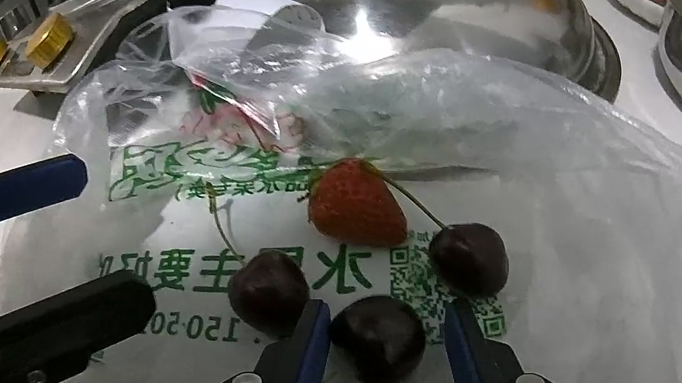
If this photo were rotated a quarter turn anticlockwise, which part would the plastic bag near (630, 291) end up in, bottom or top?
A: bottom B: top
B
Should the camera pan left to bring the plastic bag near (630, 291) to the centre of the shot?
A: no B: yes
A
